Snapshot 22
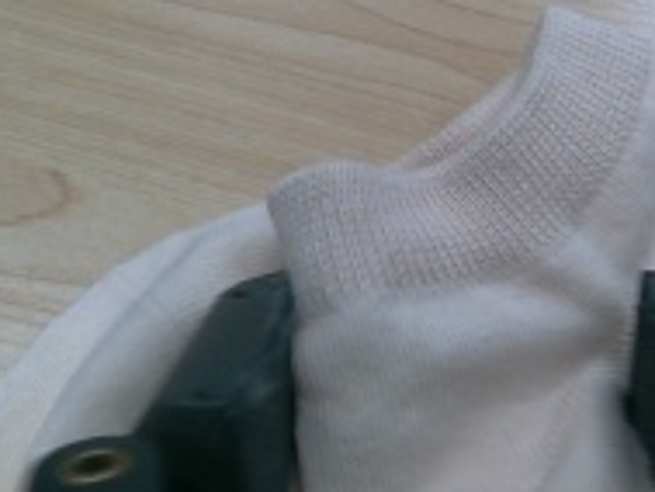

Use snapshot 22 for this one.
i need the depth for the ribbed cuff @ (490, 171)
~0.088 m

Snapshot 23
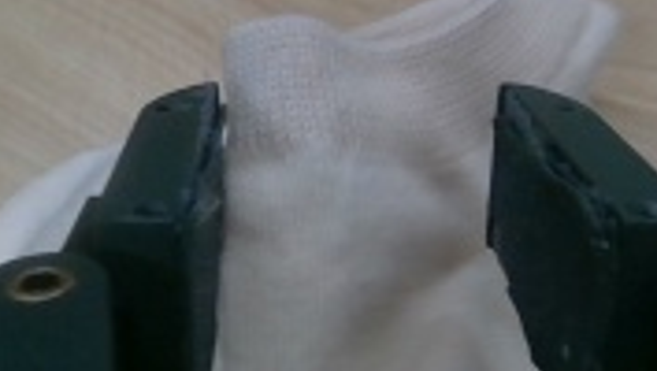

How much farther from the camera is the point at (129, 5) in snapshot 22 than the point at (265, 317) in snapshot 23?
0.049 m

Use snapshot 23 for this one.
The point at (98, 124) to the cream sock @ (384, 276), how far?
~0.077 m

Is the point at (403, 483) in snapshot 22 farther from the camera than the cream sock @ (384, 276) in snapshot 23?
no

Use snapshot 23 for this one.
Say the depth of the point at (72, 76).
~0.172 m

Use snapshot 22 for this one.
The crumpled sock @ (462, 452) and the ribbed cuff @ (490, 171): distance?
~0.032 m

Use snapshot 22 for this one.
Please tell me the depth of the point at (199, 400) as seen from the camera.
~0.068 m

